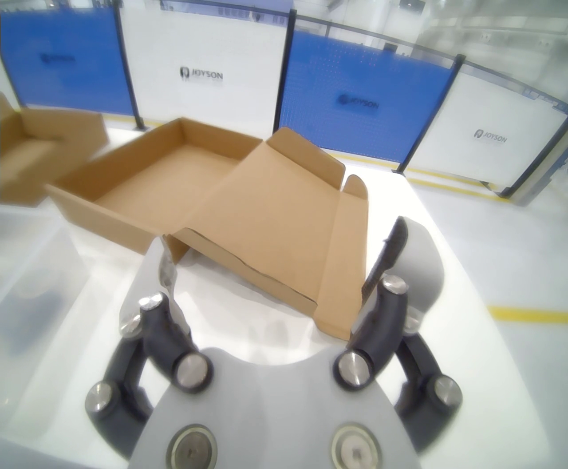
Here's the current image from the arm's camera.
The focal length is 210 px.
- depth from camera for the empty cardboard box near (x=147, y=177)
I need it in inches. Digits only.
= 16.8
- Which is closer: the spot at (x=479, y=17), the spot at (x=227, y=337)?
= spot at (x=227, y=337)
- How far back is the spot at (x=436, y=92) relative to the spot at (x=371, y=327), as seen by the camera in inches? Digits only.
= 72.4
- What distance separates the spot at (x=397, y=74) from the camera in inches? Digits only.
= 72.1
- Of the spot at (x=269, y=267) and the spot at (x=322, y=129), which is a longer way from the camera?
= spot at (x=322, y=129)
